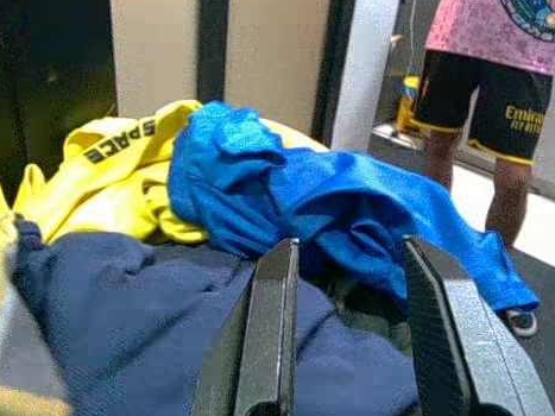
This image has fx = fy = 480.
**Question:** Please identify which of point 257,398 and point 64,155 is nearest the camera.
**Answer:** Point 257,398

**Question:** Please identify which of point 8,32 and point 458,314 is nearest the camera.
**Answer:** Point 458,314

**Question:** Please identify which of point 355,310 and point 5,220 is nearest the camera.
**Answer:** Point 5,220

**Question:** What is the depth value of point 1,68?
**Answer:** 14.5 inches

